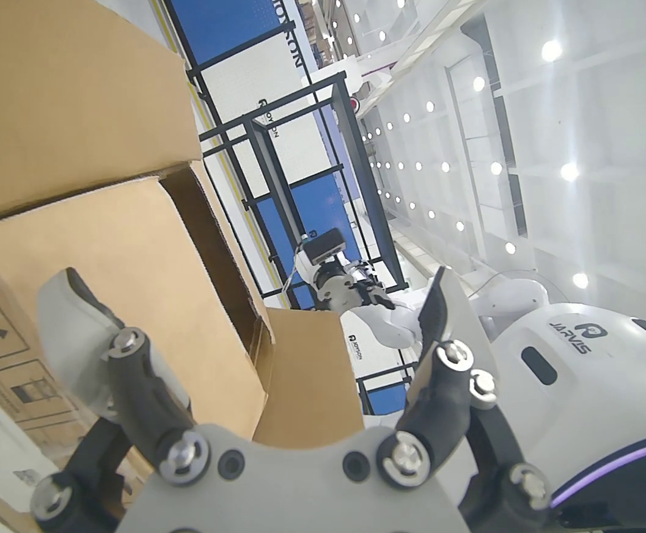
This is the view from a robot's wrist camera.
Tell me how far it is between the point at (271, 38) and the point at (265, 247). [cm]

205.6 centimetres.

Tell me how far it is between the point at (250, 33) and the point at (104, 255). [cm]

328.6 centimetres.

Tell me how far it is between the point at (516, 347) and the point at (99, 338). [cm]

53.3 centimetres.

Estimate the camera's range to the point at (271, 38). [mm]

2624 millimetres.

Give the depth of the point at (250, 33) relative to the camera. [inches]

100.7 inches.

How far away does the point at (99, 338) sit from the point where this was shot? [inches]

3.0 inches.

